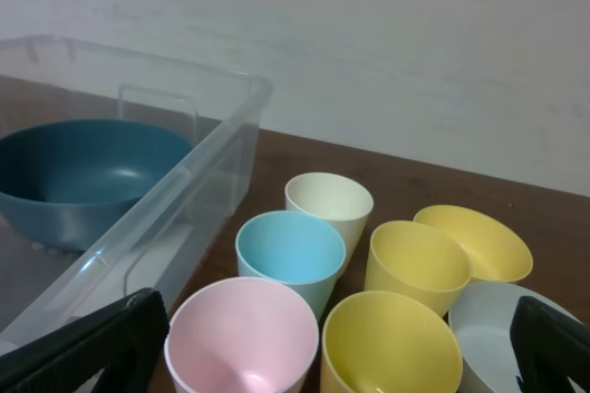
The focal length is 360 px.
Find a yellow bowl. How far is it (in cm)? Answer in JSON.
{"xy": [499, 253], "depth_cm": 39.0}
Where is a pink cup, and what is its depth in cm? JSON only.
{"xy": [241, 343], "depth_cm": 23.7}
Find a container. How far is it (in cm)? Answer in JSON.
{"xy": [55, 79], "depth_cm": 41.0}
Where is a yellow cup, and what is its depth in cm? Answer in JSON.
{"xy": [389, 344], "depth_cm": 23.9}
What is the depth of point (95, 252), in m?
0.147
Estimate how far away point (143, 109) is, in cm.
42.3
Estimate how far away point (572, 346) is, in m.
0.068
